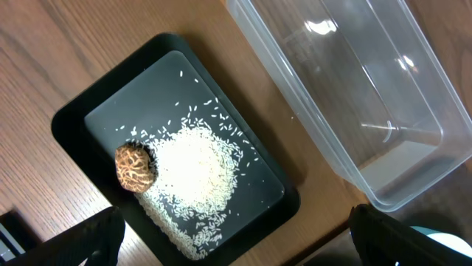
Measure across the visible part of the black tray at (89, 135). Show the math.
Physical size ~ 28.5 cm
Opposite edges: (107, 73), (244, 251)
Apparent size = sqrt((244 - 107)**2 + (251 - 73)**2) = 225 px
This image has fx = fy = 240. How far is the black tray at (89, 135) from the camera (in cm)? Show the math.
Depth = focal length * physical size / apparent size = 240 * 28.5 / 225 = 30.4 cm
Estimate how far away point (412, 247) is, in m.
0.064
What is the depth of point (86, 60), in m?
0.307
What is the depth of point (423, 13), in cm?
33.4
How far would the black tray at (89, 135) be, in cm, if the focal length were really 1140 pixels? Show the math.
Depth = focal length * physical size / apparent size = 1140 * 28.5 / 225 = 144.4 cm
